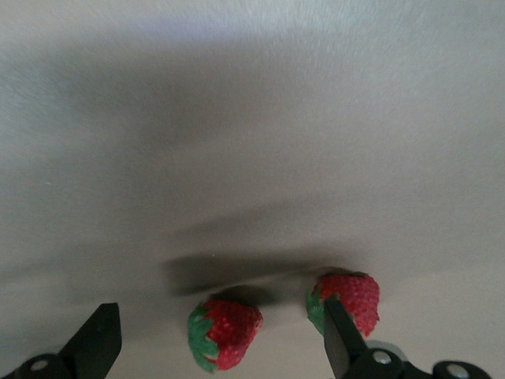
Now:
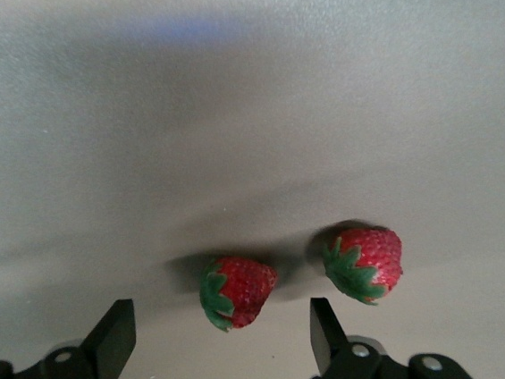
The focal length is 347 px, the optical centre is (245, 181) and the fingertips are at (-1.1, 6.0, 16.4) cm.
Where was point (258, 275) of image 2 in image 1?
[243, 319]
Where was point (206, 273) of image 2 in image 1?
[194, 316]
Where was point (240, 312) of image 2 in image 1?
[225, 355]
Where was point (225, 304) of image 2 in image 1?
[211, 347]
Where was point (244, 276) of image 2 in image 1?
[229, 321]
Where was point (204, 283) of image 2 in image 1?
[191, 326]
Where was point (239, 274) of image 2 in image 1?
[224, 319]
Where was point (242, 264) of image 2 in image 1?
[228, 308]
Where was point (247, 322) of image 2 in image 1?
[232, 364]
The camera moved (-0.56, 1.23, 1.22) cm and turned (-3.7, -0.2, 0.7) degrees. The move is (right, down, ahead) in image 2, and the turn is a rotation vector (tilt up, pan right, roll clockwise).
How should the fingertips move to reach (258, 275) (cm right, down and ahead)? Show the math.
Match in image 1: (243, 319)
Lens distortion: small
Without the rotation = (243, 319) rotated by (3.7, 0.2, -0.7) degrees = (246, 294)
Disparity in y = 294 - 275 = 19 px
Pixels from centre = 294 - 181 = 113 px
Depth = (focal length * move down - pixels from centre * move ahead) / disparity = (347 * 1.23 - 113 * 1.22) / 19 = (426.81 - 137.86) / 19 = 288.95 / 19 = 15.2 cm
Right of the camera = (x - centre x) * depth / focal length = (258 - 245) * 15.2 / 347 = 0.6 cm
Down from the camera = (y - centre y) * depth / focal length = (275 - 181) * 15.2 / 347 = 4.1 cm
From the fingertips = (right, down, depth) - fingertips = (0.6, 4.1, 15.2) - (-1.1, 6.0, 16.4) = (1.7, -1.9, -1.2) cm
Between the fingers? no
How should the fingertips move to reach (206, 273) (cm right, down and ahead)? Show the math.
Match in image 1: (194, 316)
Lens distortion: small
Without the rotation = (194, 316) rotated by (3.7, 0.2, -0.7) degrees = (198, 291)
Disparity in y = 291 - 273 = 18 px
Pixels from centre = 291 - 181 = 110 px
Depth = (focal length * move down - pixels from centre * move ahead) / disparity = (347 * 1.23 - 110 * 1.22) / 18 = (426.81 - 134.2) / 18 = 292.61 / 18 = 16.3 cm
Right of the camera = (x - centre x) * depth / focal length = (206 - 245) * 16.3 / 347 = -1.8 cm
Down from the camera = (y - centre y) * depth / focal length = (273 - 181) * 16.3 / 347 = 4.3 cm
From the fingertips = (right, down, depth) - fingertips = (-1.8, 4.3, 16.3) - (-1.1, 6.0, 16.4) = (-0.7, -1.7, -0.1) cm
Between the fingers? maybe
